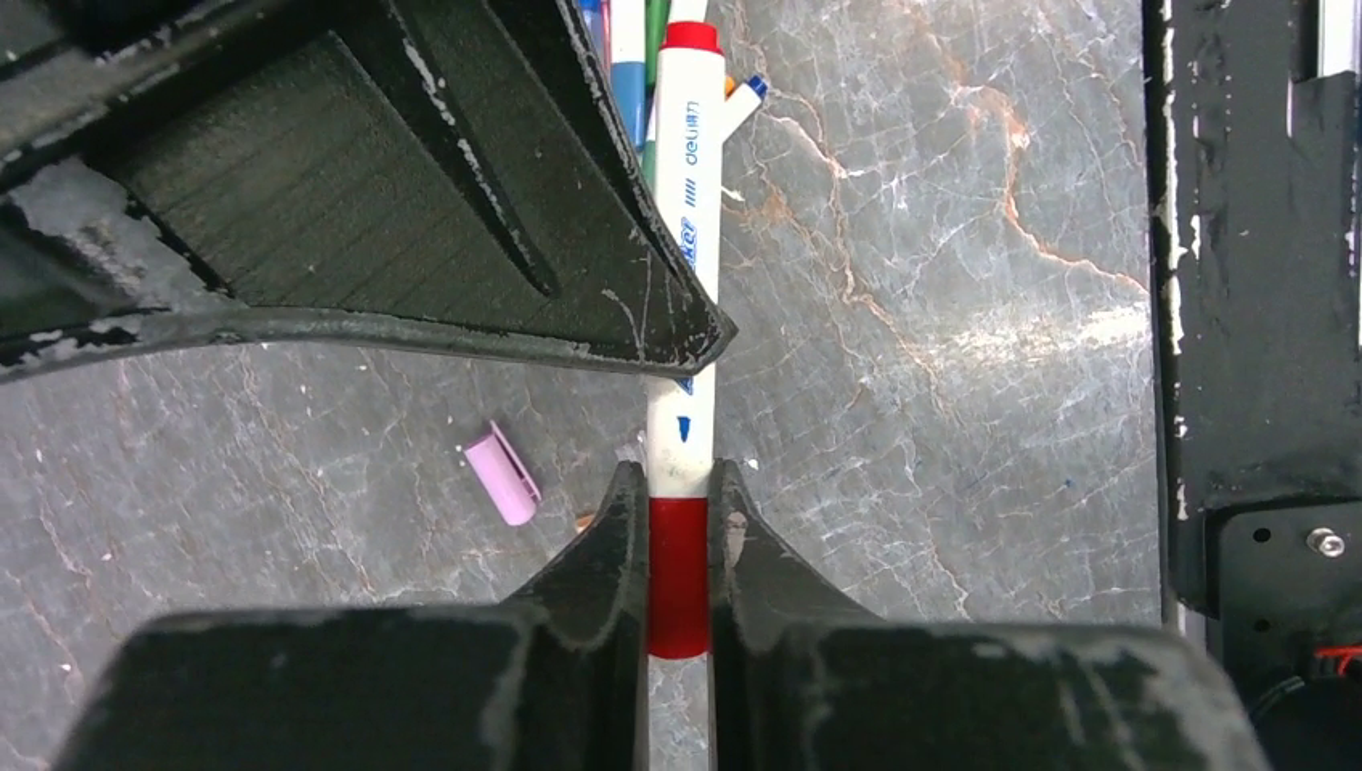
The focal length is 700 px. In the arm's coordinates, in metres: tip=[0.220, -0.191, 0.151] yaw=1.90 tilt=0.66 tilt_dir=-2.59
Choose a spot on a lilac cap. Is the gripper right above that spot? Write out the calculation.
Lilac cap: pixel (493, 461)
Where the gripper would land: (745, 351)
Offset right in the image: about -0.102 m
Offset up in the image: about -0.045 m
Image right, in the arm's axes = (cos(yaw), sin(yaw)) = (cos(1.90), sin(1.90)) = (-0.323, 0.946)
Image up, in the arm's axes = (-sin(yaw), cos(yaw)) = (-0.946, -0.323)
Move = offset right * image right + offset up * image up = -0.102 * (-0.323, 0.946) + (-0.045) * (-0.946, -0.323) = (0.076, -0.082) m
Goal = tip + move = (0.220, -0.191) + (0.076, -0.082) = (0.296, -0.273) m
Length of the move = sqrt(0.076^2 + (-0.082)^2) = 0.112 m
Lined up (within 0.02 m)? 0.112 >= 0.02, so no
